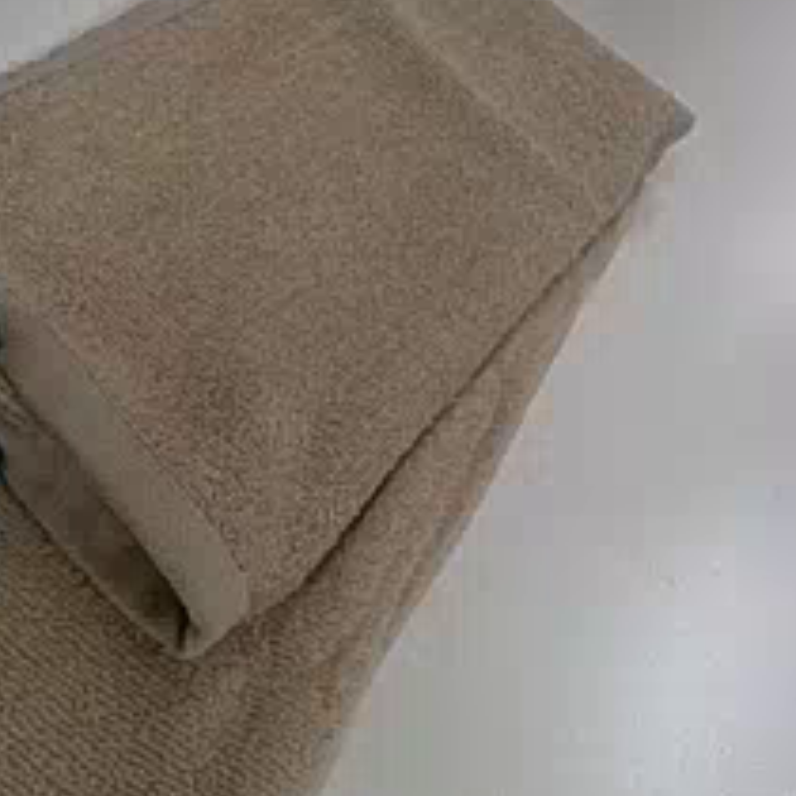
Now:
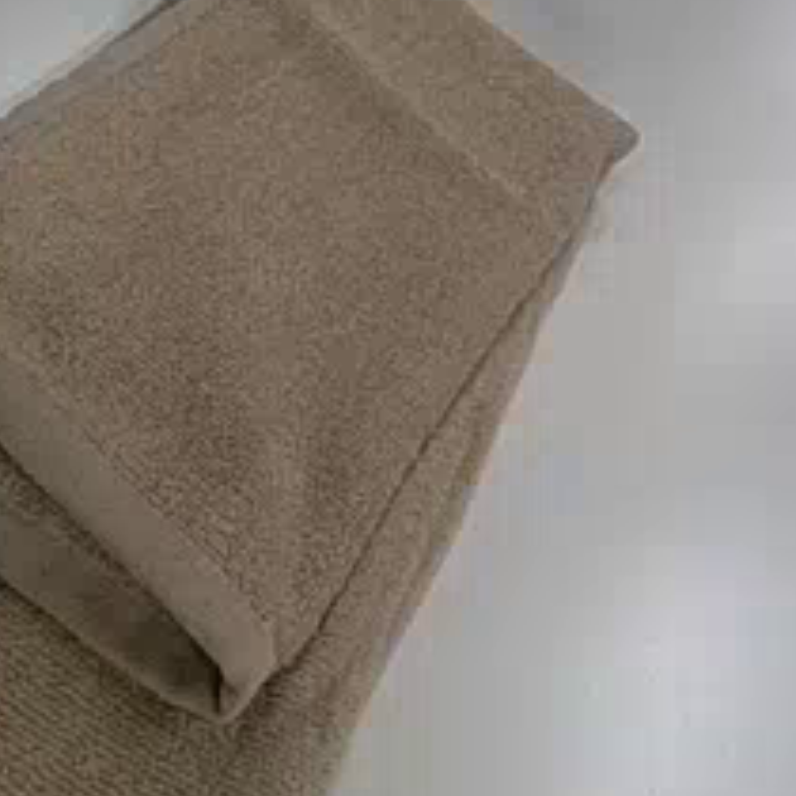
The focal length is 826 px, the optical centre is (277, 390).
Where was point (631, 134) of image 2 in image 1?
[686, 116]
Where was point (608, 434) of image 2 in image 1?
[659, 413]
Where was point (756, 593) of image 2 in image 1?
out of view
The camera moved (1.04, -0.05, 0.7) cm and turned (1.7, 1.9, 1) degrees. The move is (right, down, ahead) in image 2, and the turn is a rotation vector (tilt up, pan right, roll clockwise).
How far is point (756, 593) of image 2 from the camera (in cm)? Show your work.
Match in image 1: out of view, so can't triangulate
Estimated depth ≈ 29.3 cm
